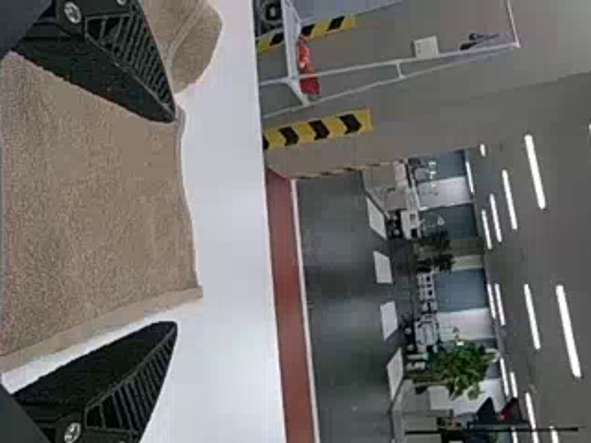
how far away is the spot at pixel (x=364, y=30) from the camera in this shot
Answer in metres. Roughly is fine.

2.34 m

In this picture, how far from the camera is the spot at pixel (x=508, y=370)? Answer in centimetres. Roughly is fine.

889 cm

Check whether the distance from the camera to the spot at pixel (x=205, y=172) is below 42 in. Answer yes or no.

yes

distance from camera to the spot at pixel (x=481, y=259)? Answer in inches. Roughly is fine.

365 in

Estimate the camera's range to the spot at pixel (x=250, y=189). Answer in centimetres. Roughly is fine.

60 cm

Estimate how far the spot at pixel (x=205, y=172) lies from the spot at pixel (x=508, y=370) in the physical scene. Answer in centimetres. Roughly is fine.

1043 cm

